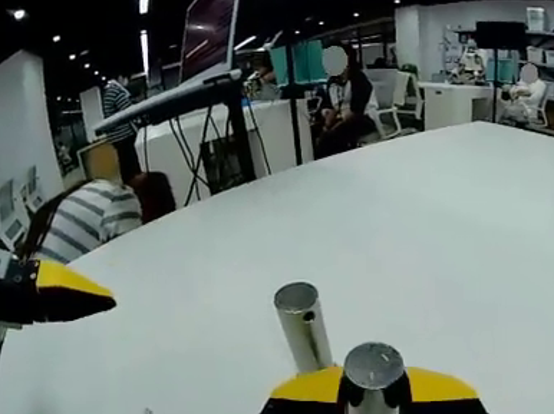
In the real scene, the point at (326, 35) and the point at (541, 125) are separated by 13 ft, point to point.
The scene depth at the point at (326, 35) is 17 ft.
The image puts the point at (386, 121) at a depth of 7 ft.
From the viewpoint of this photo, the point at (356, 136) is 7 ft away.
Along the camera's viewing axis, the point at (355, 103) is 7 ft out.
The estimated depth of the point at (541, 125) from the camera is 9 ft.
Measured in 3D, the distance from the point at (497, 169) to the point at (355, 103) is 6 ft.
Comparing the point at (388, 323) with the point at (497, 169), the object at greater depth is the point at (497, 169).
